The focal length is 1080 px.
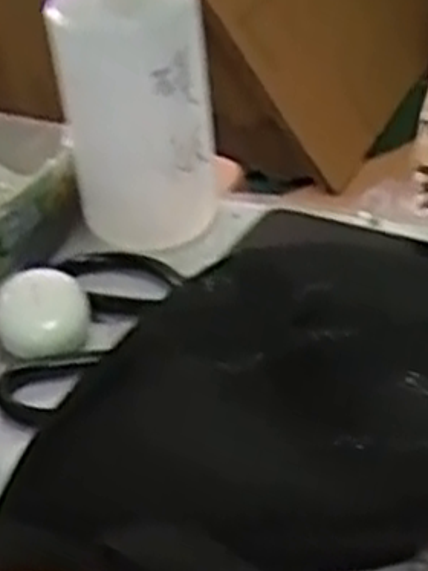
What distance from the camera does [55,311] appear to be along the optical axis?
57.2cm

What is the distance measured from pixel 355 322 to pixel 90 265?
22.7 centimetres

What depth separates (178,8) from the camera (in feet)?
1.959

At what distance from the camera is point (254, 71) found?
2.410 meters

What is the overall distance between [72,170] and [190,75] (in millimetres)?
100

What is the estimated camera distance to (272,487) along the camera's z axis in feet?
1.356

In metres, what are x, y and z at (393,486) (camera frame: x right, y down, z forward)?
(0.068, 0.075, 0.401)

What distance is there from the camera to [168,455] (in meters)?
0.431

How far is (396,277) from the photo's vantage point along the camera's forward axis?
45.3cm

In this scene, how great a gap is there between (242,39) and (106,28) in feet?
5.931

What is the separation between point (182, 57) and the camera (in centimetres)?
59.3

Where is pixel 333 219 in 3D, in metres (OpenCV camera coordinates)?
(0.069, -0.037, 0.632)

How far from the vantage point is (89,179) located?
0.647 metres

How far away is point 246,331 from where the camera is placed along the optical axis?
444 millimetres

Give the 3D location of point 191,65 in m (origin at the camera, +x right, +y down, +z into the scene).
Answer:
(-0.011, -0.116, 0.601)

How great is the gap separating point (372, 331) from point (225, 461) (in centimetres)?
7.7
